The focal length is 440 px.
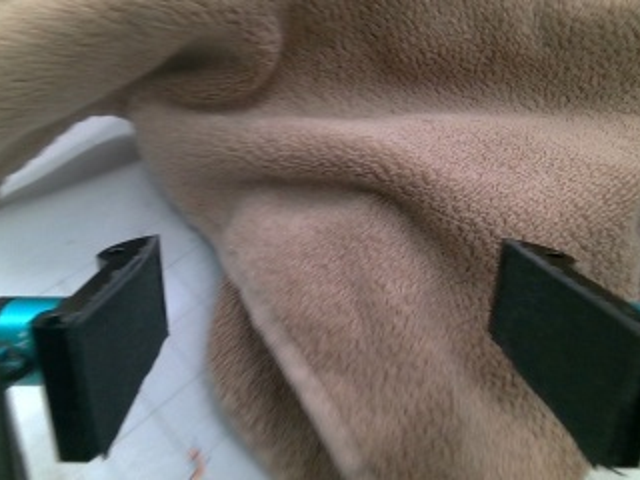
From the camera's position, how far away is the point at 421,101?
18.5cm

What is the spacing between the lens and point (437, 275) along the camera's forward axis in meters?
0.148

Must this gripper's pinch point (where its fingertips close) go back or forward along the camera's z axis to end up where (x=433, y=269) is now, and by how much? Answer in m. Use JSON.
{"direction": "forward", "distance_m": 0.035}

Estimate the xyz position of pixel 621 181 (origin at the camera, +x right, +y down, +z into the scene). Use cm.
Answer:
(10.6, -2.1, 16.2)

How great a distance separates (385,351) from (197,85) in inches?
5.08

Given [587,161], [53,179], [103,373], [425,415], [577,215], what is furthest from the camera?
[53,179]

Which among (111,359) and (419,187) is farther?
(419,187)

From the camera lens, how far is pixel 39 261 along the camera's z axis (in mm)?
180

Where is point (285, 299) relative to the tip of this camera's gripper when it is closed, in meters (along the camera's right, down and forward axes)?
(-0.013, 0.012, 0.031)

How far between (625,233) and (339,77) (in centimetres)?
12.0

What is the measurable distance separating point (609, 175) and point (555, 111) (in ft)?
0.133

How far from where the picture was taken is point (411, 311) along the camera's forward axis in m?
0.140

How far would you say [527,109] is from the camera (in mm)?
188

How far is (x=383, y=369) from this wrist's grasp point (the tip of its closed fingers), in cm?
3.9

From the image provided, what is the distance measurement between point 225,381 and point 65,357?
0.332 feet

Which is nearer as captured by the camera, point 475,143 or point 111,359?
point 111,359

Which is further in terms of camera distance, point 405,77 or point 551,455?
point 405,77

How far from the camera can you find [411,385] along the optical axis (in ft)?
0.419

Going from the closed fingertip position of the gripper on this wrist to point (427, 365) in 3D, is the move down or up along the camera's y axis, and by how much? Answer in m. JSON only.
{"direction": "down", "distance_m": 0.029}

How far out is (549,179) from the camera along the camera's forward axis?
15.9 cm

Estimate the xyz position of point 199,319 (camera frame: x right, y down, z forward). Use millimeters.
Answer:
(-50, 32, 174)

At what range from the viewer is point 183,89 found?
7.03 inches

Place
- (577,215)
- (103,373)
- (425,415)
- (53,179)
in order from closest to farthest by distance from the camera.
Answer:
(103,373), (425,415), (577,215), (53,179)

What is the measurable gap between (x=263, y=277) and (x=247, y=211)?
0.107 ft

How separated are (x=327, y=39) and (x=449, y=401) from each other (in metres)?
0.146

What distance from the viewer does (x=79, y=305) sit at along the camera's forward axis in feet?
0.226

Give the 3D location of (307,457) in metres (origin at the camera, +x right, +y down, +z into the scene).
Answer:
(-0.004, 0.070, 0.140)
